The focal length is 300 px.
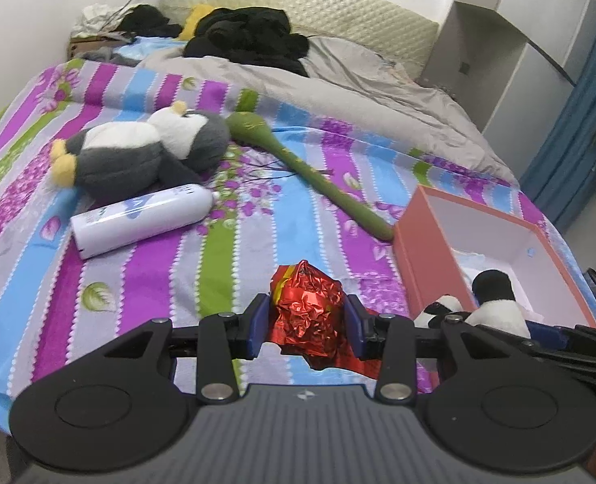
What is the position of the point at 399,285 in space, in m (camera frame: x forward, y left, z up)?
(0.432, -0.151, -0.066)

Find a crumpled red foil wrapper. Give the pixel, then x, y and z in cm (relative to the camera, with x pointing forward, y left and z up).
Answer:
(308, 308), at (14.3, -0.5, -3.2)

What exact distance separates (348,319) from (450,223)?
1.549ft

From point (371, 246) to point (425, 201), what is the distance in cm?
12.6

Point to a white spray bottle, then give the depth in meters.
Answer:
[142,219], 0.365 meters

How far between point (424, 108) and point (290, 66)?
0.515 metres

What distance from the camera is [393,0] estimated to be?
1464 mm

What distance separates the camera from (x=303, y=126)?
2.357ft

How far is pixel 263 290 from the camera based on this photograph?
0.380 metres

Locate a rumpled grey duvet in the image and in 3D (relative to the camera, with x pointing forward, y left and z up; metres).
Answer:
(348, 82), at (0.991, -0.183, 0.582)

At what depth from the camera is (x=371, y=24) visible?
1544 mm

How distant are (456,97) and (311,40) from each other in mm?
1513

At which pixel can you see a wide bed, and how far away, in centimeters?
(154, 268), 35.3 centimeters

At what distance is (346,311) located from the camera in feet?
0.447

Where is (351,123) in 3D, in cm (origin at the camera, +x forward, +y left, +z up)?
(72.8, -13.6, 30.3)

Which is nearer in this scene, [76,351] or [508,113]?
[76,351]

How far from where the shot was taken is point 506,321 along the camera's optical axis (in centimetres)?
16.1

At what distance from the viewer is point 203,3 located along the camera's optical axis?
1354mm

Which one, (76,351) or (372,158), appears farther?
(372,158)

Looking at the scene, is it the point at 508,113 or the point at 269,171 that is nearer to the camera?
the point at 269,171

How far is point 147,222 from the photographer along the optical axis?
37.1 centimetres
